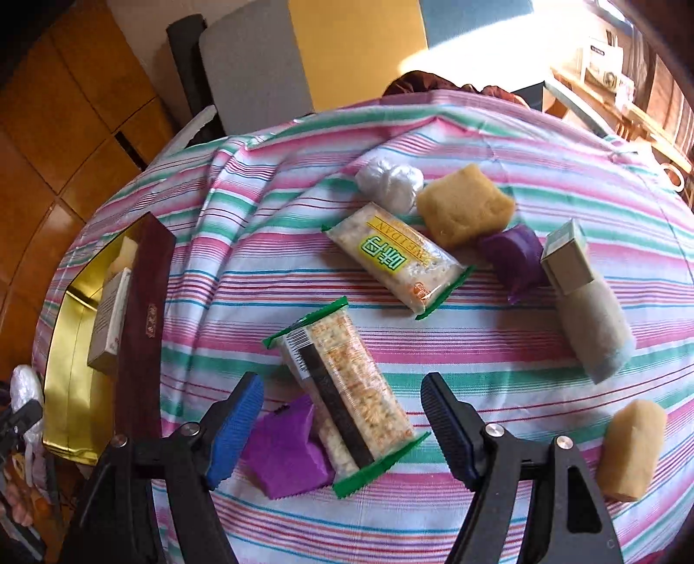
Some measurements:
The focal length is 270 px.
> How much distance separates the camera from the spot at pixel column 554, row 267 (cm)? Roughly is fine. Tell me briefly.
The spot at pixel column 554, row 267 lies at roughly 13 cm from the camera.
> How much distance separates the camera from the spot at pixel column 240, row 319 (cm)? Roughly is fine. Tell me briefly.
The spot at pixel column 240, row 319 lies at roughly 20 cm from the camera.
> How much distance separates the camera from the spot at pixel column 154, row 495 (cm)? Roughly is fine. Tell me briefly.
The spot at pixel column 154, row 495 lies at roughly 15 cm from the camera.
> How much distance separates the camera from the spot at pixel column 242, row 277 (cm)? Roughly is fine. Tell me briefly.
The spot at pixel column 242, row 277 lies at roughly 22 cm from the camera.
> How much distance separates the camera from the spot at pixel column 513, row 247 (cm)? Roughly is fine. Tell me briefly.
The spot at pixel column 513, row 247 lies at roughly 16 cm from the camera.
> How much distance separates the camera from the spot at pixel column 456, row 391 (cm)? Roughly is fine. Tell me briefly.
The spot at pixel column 456, row 391 lies at roughly 15 cm from the camera.
